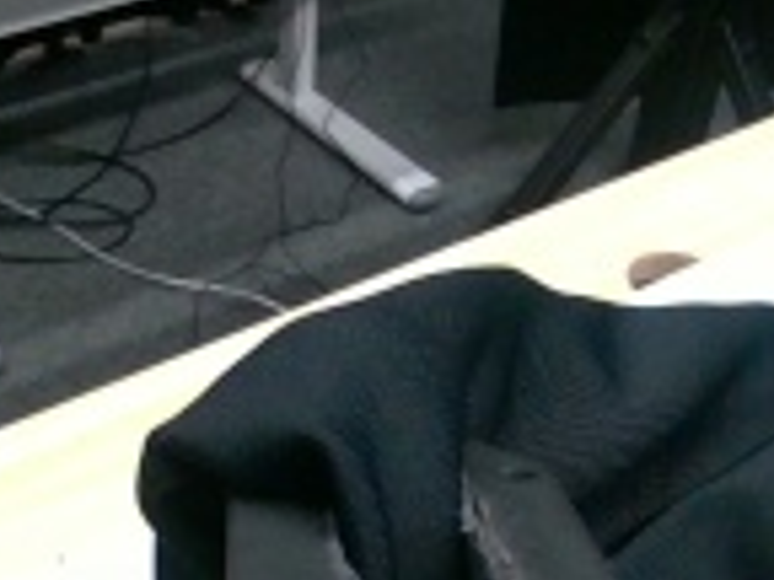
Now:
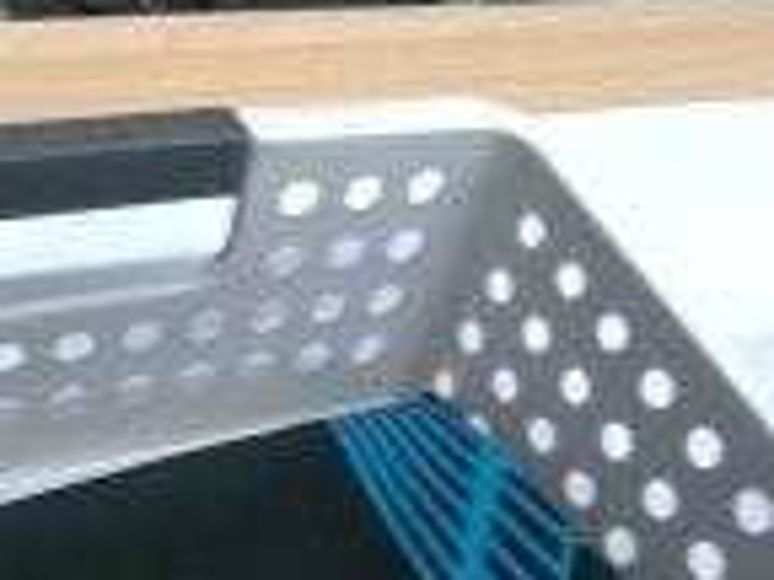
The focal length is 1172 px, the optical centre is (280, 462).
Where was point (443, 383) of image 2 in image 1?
out of view
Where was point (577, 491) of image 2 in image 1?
out of view
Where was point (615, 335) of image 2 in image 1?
out of view
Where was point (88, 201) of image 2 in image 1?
out of view
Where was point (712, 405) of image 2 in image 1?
out of view
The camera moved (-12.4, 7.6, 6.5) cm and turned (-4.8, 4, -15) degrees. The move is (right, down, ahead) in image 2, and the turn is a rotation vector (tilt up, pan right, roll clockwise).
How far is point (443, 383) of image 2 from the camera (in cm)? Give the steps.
In image 1: out of view, so can't triangulate
Depth by eye ~ 27.8 cm
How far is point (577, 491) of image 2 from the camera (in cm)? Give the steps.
In image 1: out of view, so can't triangulate
Depth by eye ~ 24.5 cm
